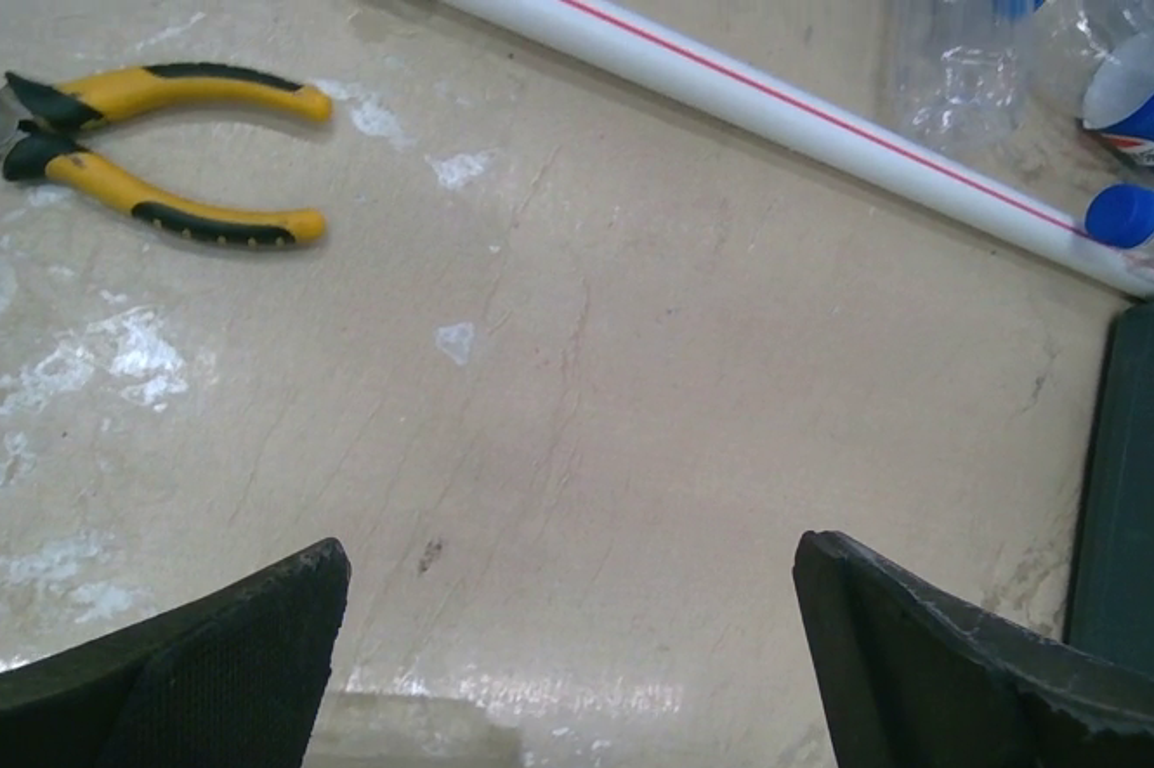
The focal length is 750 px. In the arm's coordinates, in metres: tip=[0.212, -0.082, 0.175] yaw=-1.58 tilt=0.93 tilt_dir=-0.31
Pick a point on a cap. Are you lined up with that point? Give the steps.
Cap: at (1125, 212)
Spot straight below the gripper: (447, 490)
Offset right in the picture ≈ 0.326 m
Offset up in the picture ≈ 0.137 m
Picture right, in the arm's axes = (cos(yaw), sin(yaw)) = (cos(-1.58), sin(-1.58)) = (-0.009, -1.000)
Picture up, in the arm's axes = (-sin(yaw), cos(yaw)) = (1.000, -0.009)
Move = offset right × picture right + offset up × picture up = 0.326 × (-0.009, -1.000) + 0.137 × (1.000, -0.009) = (0.134, -0.327) m
New position = tip + move = (0.212, -0.082) + (0.134, -0.327) = (0.346, -0.409) m
Distance to move = √(0.134² + (-0.327)²) = 0.353 m
Lined up (within 0.02 m)? 0.353 ≥ 0.02, so no
